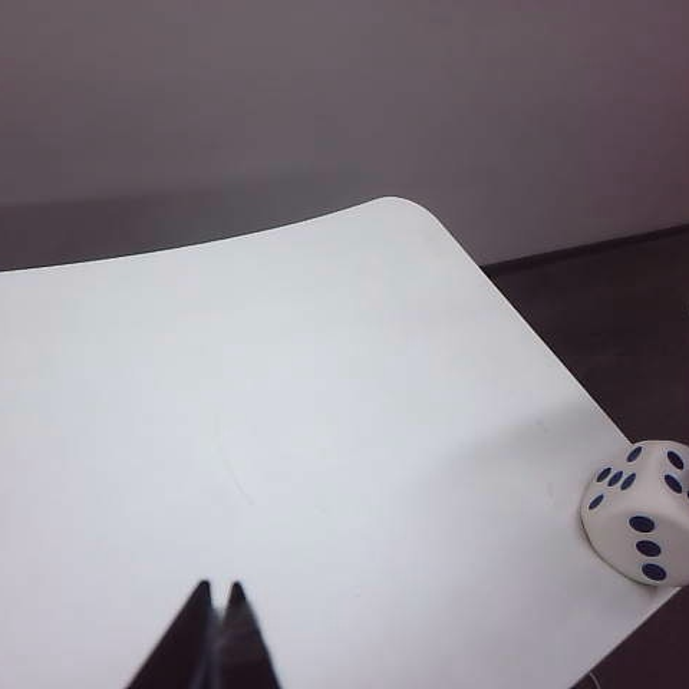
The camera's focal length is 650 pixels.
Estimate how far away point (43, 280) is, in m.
0.509
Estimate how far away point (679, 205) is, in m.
1.921
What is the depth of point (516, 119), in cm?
126.5
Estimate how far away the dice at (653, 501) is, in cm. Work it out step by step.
True size ~ 10.8 cm
Opposite edges: (653, 441), (653, 586)
Size in pixels = 586 - 441 = 145 px
Depth = focal length * true size / size in pixels = 650 * 10.8 / 145 = 48.4 cm
